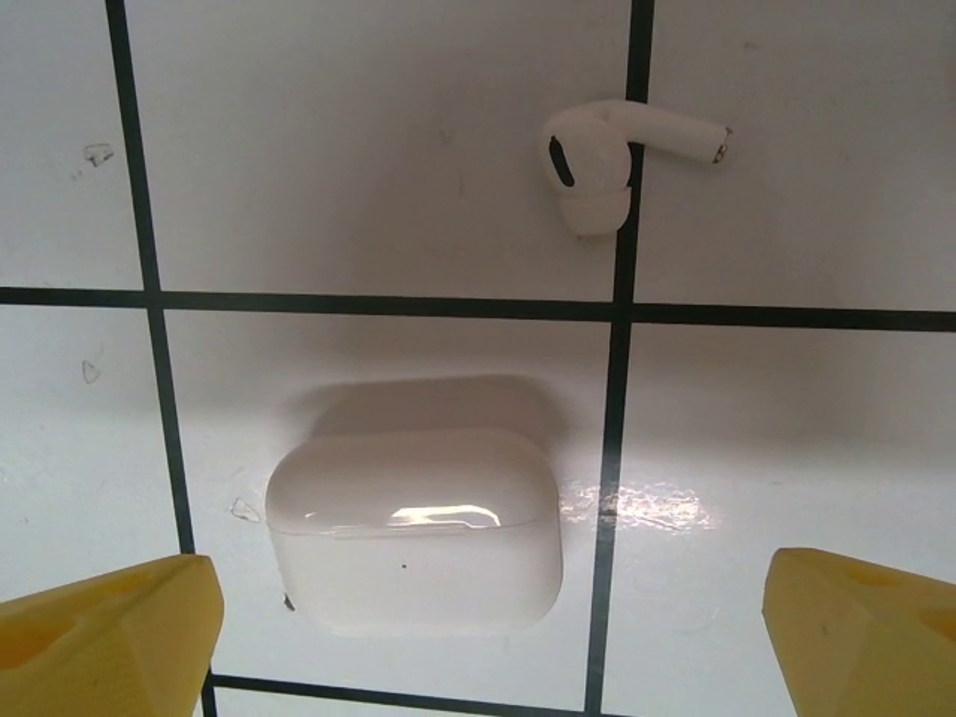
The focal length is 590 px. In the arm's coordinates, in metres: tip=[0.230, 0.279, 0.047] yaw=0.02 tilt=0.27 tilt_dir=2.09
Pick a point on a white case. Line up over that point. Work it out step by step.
White case: at (416, 523)
Spot straight below the gripper: (503, 520)
Error right in the image ≈ -0.017 m
Error up in the image ≈ -0.001 m
Image right, in the arm's axes = (cos(yaw), sin(yaw)) = (cos(0.02), sin(0.02)) = (1.000, 0.020)
Image up, in the arm's axes = (-sin(yaw), cos(yaw)) = (-0.020, 1.000)
Move = error right × image right + error up × image up = -0.017 × (1.000, 0.020) + (-0.001) × (-0.020, 1.000) = (-0.017, -0.001) m
Goal = tip + move = (0.230, 0.279) + (-0.017, -0.001) = (0.213, 0.278) m
Distance to move = √((-0.017)² + (-0.001)²) = 0.017 m
Lined up before moving (within 0.02 m)? 0.017 < 0.02, so yes
